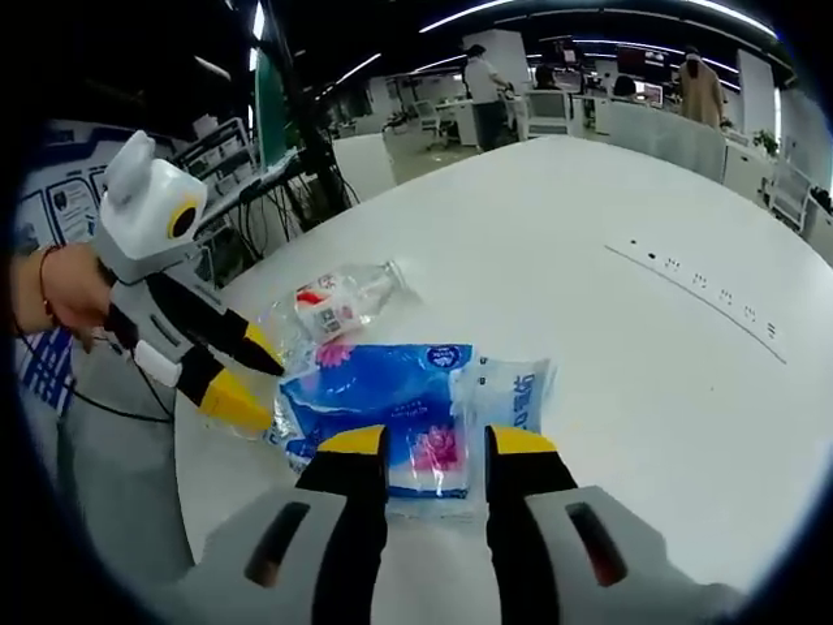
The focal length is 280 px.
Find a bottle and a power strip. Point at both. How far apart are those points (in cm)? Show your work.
Bottle: at (340, 302), depth ≈ 23.3 cm
Power strip: at (643, 254), depth ≈ 25.3 cm
Offset across the image ≈ 33.9 cm
Depth offset = 25.3 − 23.3 = 2.0 cm
Straight-line distance = √(offset across the image² + depth offset²) = √(33.9² + 2.0²) = 34.0 cm
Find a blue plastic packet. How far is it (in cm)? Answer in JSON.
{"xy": [411, 389], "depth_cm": 15.6}
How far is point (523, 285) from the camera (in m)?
0.261
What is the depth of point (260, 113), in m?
0.309
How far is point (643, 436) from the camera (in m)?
0.128
